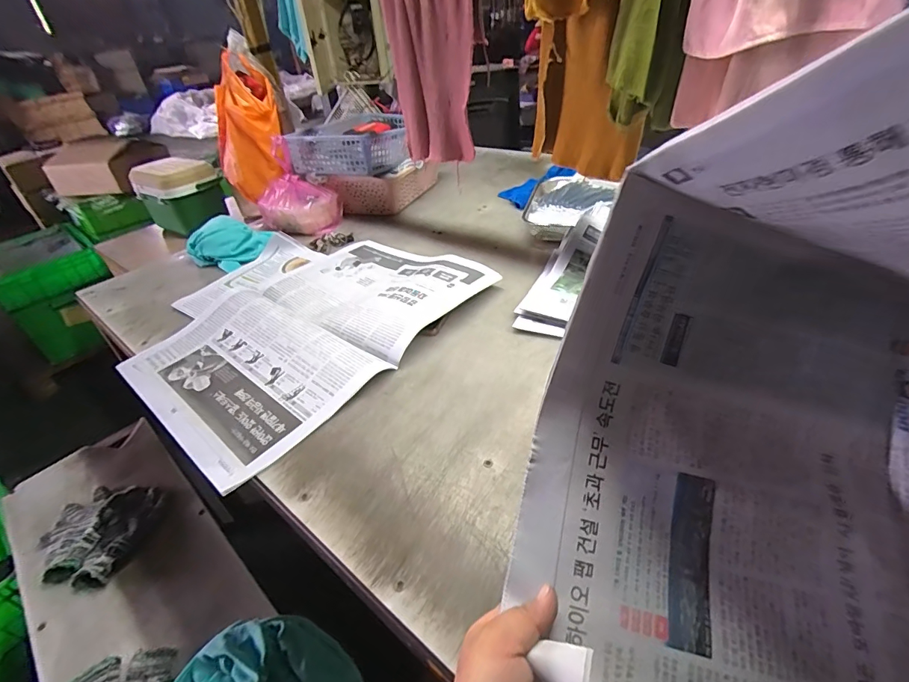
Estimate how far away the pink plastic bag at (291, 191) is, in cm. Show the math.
Edges: (282, 136), (282, 231)
True size ~ 23.6 cm
Size in pixels = 231 - 136 = 95 px
Focal length ~ 440 px
Distance from the camera = focal length * true size / size in pixels = 440 * 23.6 / 95 = 109.3 cm
